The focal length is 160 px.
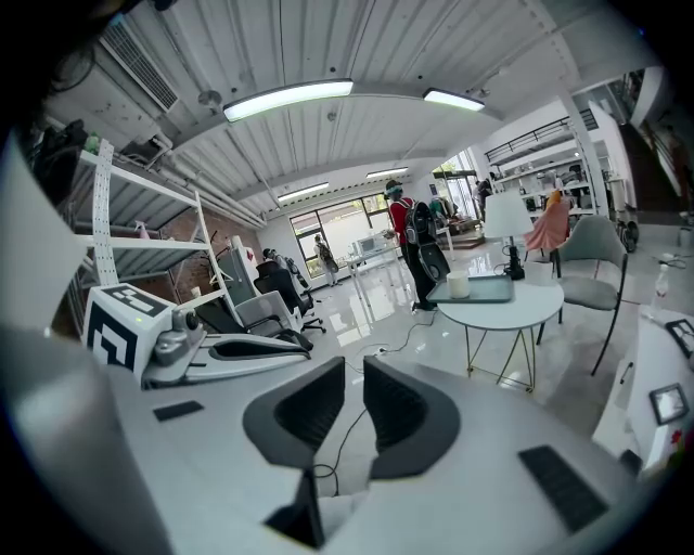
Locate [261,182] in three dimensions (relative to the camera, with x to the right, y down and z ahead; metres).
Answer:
(-1.848, -1.956, 2.892)

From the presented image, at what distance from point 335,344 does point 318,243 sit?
3.197m

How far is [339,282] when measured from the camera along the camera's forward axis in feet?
15.587

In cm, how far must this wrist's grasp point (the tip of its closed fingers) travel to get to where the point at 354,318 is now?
229.6

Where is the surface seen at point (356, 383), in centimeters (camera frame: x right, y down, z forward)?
(4.1, 83.6, 115.8)

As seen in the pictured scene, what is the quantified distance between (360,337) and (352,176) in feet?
13.185

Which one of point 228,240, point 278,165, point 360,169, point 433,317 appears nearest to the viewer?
point 433,317

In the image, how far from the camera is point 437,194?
15.132 ft

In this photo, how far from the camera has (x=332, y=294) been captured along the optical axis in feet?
12.936

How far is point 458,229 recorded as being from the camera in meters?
4.470

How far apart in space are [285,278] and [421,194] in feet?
15.795

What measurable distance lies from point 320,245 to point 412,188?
335.5cm

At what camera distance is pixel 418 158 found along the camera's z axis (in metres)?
3.434

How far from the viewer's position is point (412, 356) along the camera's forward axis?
1.230 meters

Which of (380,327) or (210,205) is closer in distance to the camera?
(380,327)

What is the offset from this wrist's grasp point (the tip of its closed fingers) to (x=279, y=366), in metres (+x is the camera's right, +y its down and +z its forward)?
(-0.050, 0.019, 0.009)

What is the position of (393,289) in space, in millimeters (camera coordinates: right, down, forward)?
(750, 236, 2869)

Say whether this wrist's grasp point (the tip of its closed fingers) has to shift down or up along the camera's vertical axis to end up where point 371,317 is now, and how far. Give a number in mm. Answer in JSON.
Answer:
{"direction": "down", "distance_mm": 499}

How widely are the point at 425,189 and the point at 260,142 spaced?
4.721 meters

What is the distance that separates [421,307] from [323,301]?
2.279 meters

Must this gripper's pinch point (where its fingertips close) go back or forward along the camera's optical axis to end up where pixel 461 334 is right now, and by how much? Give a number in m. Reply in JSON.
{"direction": "forward", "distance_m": 1.125}

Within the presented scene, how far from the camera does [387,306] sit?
2330 millimetres

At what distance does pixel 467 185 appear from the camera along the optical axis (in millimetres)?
4230

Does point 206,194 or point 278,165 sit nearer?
point 206,194

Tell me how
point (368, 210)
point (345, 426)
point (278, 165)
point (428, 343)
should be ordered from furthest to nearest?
1. point (368, 210)
2. point (278, 165)
3. point (428, 343)
4. point (345, 426)

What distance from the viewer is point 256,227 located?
4.215 meters

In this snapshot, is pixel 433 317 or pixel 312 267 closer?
pixel 433 317
